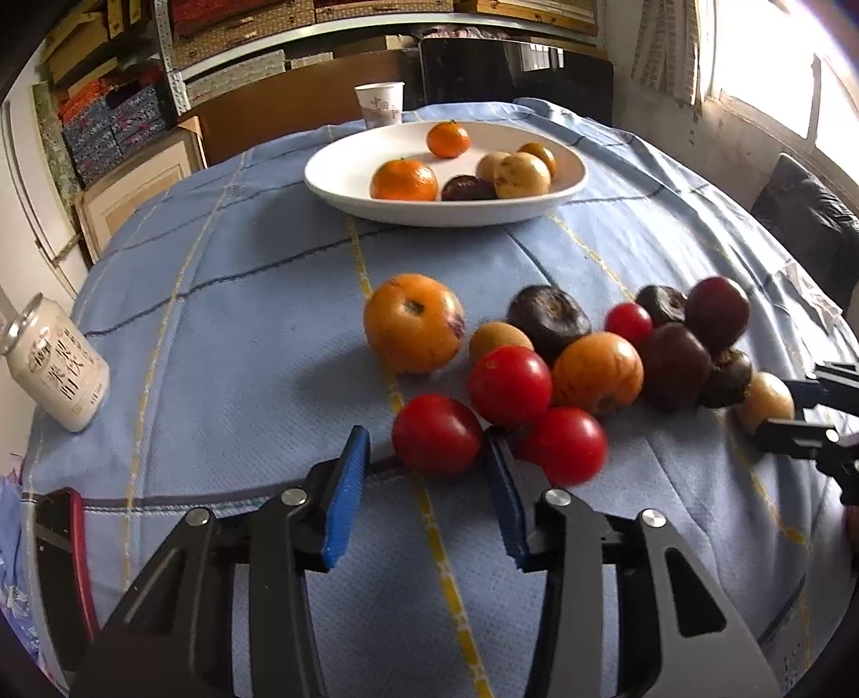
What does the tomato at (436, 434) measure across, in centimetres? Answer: About 3.1 cm across.
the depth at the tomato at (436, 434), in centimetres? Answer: Close to 10.5 cm.
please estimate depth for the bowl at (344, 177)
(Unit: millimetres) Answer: Close to 276 mm.
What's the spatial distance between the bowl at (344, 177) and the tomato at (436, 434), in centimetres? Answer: About 27.0 cm apart.
